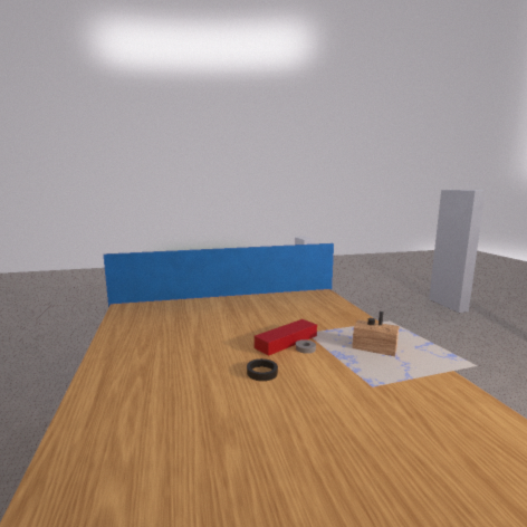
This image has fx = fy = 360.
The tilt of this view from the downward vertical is 77 deg.
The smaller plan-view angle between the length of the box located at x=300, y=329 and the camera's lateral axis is 42 deg.
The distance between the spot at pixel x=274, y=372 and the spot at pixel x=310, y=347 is 8.7 in.
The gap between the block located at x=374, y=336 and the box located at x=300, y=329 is 5.5 in.
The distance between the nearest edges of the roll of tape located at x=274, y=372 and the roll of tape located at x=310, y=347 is 5.9 in.
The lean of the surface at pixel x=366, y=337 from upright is 0 deg.
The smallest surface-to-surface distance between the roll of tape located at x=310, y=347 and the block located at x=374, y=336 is 5.1 in.
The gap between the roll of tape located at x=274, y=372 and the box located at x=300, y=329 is 2.6 in.
